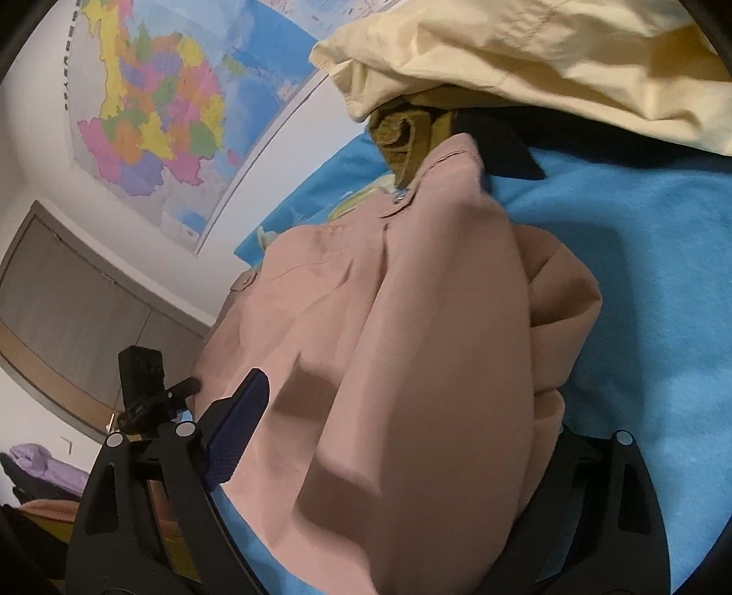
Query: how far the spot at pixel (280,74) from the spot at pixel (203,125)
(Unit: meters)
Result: 0.177m
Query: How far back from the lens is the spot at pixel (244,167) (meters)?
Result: 0.409m
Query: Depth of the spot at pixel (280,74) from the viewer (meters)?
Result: 0.253m
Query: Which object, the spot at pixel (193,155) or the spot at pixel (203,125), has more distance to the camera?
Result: the spot at pixel (193,155)
